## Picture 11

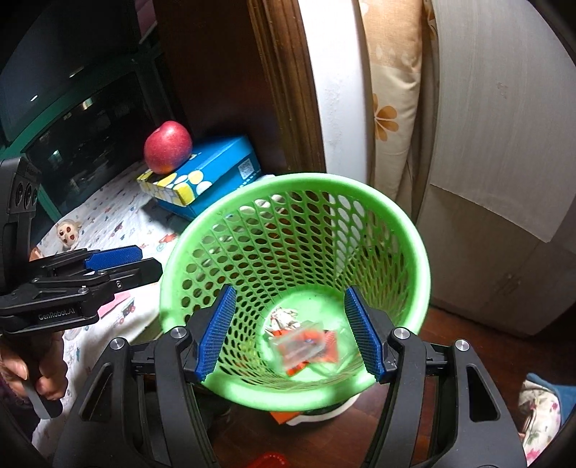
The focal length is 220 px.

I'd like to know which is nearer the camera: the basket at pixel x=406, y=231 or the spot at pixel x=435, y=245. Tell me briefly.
Closer: the basket at pixel x=406, y=231
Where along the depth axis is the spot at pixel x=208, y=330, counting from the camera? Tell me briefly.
It's roughly 3.1 inches from the lens.
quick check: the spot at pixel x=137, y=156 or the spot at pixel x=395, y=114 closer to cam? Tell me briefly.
The spot at pixel x=395, y=114, by the look of it.
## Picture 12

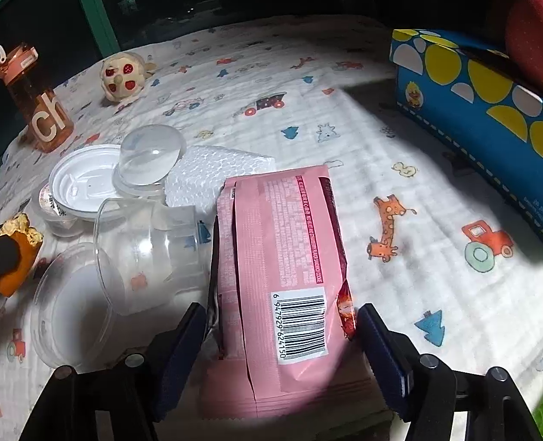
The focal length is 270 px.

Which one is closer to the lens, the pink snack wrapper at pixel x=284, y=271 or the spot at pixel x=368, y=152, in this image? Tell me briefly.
Pretty sure it's the pink snack wrapper at pixel x=284, y=271.
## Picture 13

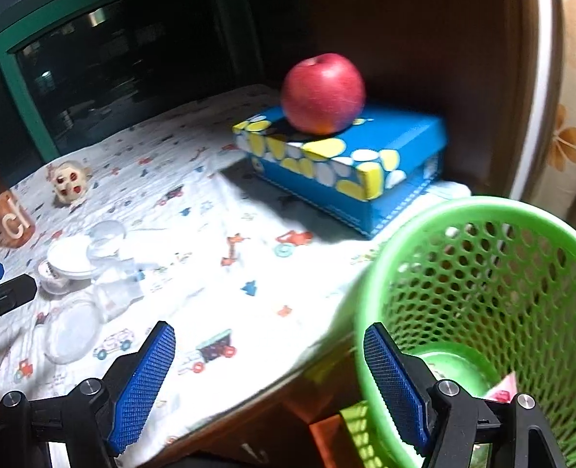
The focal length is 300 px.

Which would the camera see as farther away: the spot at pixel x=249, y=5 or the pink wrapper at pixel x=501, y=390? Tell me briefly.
The spot at pixel x=249, y=5, by depth.
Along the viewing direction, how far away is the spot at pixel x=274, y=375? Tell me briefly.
About 8.3 inches.
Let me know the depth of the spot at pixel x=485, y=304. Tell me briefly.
Roughly 11.8 inches from the viewpoint.
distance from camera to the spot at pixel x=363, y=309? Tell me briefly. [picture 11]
3.6 inches, roughly.
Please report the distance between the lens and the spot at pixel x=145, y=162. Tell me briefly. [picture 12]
The depth is 7.2 inches.
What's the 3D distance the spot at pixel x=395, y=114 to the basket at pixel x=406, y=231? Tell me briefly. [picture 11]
15.5 inches or so.
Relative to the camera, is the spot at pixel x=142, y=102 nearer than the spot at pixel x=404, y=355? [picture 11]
No.
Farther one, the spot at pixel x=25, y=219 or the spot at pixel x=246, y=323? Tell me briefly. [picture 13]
Farther: the spot at pixel x=25, y=219
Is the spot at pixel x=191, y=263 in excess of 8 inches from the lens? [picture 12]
No.
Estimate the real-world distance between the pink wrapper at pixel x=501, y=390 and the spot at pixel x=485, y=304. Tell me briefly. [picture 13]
Roughly 4.2 inches.
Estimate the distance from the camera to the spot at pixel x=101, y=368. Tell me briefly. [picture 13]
About 9.1 inches.
